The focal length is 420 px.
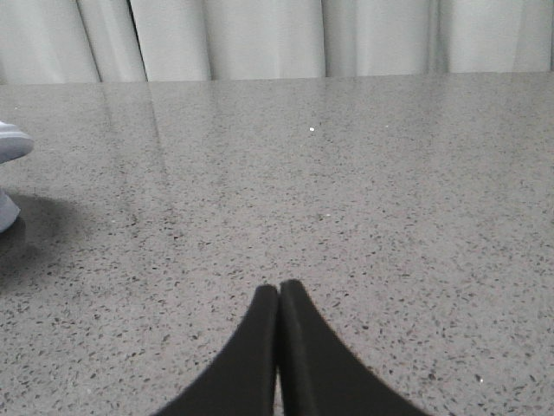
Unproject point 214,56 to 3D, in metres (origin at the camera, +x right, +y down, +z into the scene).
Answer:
(-0.096, -0.207, 0.620)

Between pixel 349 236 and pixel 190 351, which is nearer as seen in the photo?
pixel 190 351

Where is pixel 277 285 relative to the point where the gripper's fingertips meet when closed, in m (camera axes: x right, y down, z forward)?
(-0.002, 0.014, 0.107)

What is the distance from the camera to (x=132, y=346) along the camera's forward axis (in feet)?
0.638

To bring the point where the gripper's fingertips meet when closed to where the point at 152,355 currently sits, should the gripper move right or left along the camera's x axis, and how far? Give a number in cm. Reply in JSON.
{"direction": "left", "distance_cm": 5.7}

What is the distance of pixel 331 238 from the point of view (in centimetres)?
25.9

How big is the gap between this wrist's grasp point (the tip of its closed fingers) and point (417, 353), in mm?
93

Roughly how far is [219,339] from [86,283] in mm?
91

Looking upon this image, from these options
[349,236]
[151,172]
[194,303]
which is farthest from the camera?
[151,172]

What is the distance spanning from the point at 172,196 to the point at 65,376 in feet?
0.515

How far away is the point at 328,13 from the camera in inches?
22.69

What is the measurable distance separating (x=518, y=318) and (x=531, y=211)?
0.339 ft

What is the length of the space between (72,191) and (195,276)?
6.30 inches

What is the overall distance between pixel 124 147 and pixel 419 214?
0.282 metres

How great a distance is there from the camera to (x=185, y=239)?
0.268 meters

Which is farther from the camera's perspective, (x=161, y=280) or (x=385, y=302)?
(x=161, y=280)

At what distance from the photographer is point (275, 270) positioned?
0.235 m

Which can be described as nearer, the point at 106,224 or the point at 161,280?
the point at 161,280

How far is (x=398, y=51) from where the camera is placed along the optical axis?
0.583 m

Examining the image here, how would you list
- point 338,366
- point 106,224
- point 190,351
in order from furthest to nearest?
point 106,224 > point 190,351 > point 338,366

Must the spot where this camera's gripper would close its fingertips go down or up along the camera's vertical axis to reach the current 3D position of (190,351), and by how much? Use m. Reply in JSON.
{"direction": "down", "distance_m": 0.036}

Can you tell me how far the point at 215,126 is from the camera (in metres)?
0.451

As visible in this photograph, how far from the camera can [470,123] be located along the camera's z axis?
0.414 m

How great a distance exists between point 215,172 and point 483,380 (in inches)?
9.68

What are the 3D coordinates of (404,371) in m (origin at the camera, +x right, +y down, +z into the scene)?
(0.051, 0.070, 0.175)

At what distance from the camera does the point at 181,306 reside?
0.216 metres

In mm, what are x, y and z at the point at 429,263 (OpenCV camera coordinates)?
(82, 35, 233)
